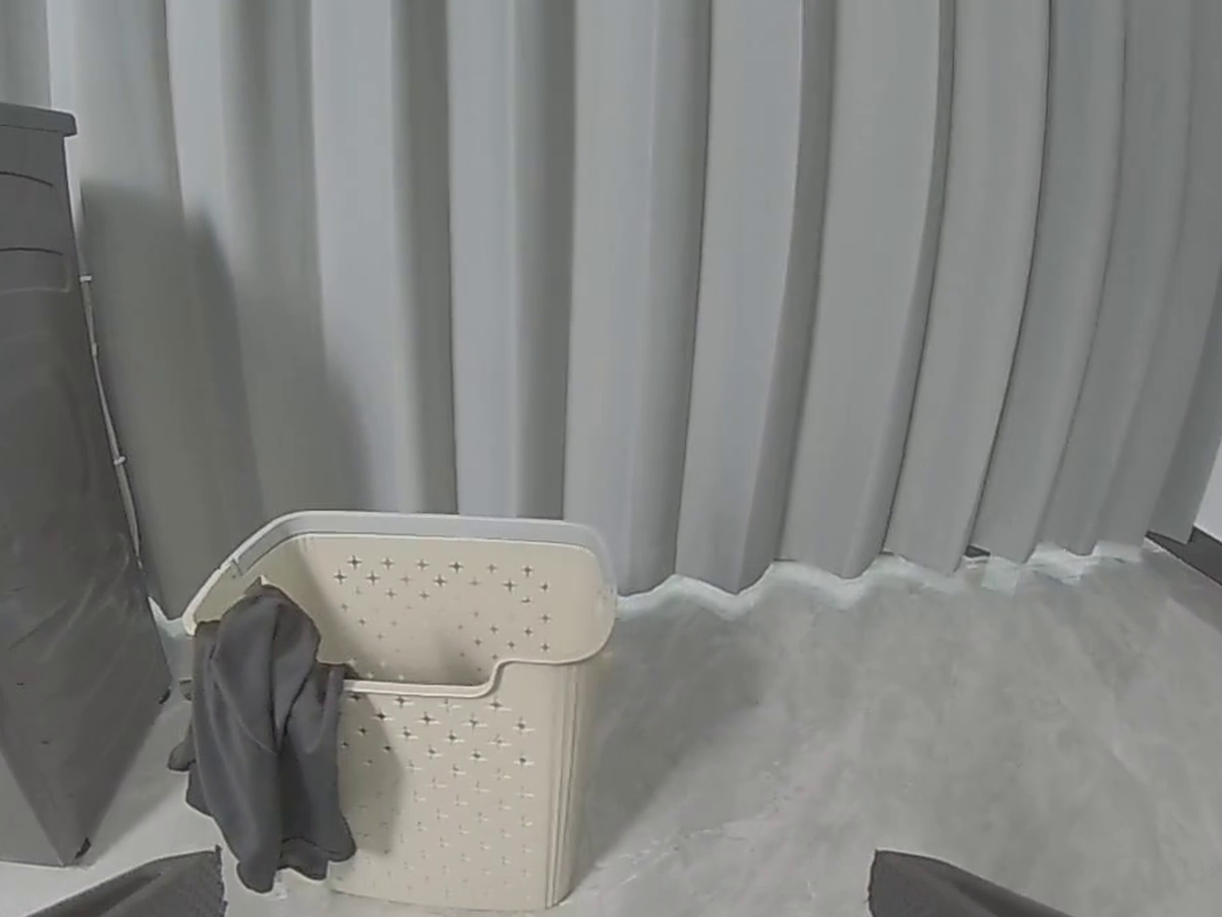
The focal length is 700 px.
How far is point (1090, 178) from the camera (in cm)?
97.5
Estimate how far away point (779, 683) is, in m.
1.051
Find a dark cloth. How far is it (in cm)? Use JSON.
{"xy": [265, 707], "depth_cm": 52.3}
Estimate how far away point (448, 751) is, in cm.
59.2
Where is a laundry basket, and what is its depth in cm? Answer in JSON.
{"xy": [470, 629], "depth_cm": 81.8}
